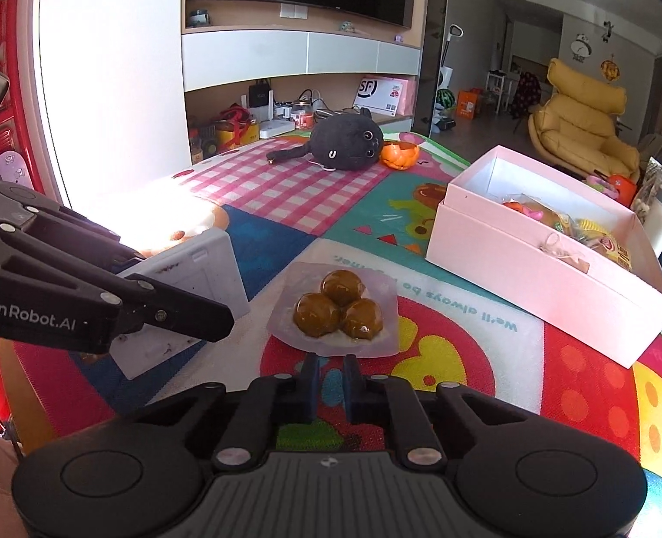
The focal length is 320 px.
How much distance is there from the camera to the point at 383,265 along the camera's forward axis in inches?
9.48

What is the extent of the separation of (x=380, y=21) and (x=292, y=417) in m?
2.106

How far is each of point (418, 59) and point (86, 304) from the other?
233.7 centimetres

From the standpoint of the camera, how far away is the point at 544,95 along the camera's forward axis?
2.895 m

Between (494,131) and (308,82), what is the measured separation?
2.563 metres

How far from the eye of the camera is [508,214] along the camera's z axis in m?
0.189

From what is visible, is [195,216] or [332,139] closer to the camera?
[195,216]

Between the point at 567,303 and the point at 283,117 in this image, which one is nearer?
the point at 567,303

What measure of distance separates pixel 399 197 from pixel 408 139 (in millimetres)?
230

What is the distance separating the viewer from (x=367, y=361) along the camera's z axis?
0.173 meters

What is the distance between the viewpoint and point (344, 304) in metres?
0.196

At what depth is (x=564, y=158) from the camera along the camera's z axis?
52.89 inches

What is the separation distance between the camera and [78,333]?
7.2 centimetres

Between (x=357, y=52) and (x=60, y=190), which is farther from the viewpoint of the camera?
(x=357, y=52)

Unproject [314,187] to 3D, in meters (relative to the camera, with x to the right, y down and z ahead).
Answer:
(-0.018, -0.088, 0.340)

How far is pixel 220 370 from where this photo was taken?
0.530ft

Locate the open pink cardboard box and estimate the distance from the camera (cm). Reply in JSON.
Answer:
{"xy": [542, 283], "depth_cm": 19.0}

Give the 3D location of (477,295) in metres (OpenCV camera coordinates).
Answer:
(0.108, 0.019, 0.221)
